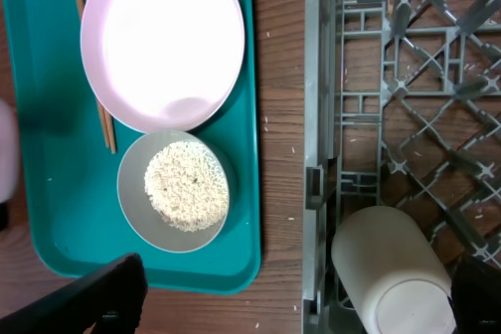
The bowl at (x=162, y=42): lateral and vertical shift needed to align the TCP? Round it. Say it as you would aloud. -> fourteen centimetres to the left and four centimetres up
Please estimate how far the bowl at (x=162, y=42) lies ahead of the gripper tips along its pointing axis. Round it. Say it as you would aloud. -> twenty-eight centimetres
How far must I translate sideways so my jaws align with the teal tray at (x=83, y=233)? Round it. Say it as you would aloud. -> twenty-seven centimetres to the left
